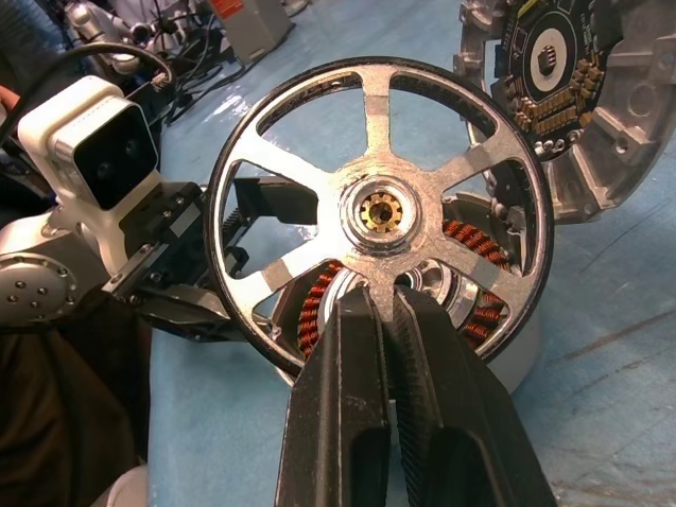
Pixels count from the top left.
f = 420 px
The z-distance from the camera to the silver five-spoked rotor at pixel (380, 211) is 95 millimetres.
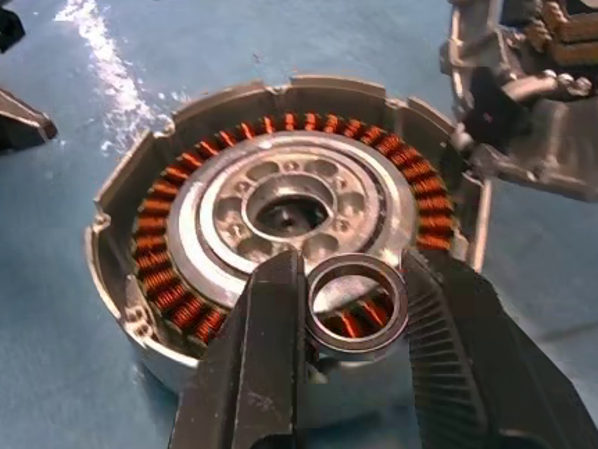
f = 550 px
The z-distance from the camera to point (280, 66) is 220 millimetres.
